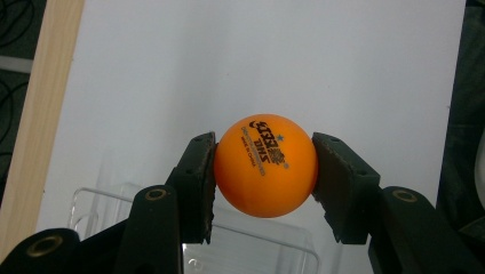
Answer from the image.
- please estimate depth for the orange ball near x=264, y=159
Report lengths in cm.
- About 6.9 cm
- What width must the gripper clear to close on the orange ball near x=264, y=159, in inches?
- About 1.3 in
